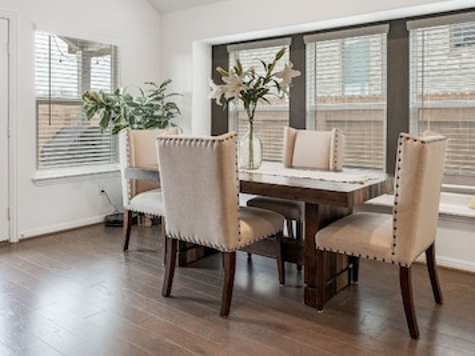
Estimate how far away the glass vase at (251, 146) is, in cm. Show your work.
Opposite edges: (251, 124), (249, 170)
Physical span ~ 34.0 cm
Span in pixels = sqrt((251 - 249)**2 + (170 - 124)**2) = 46 px
Focal length ~ 440 px
Distance from the camera = focal length * physical span / span in pixels = 440 * 34.0 / 46 = 325.2 cm
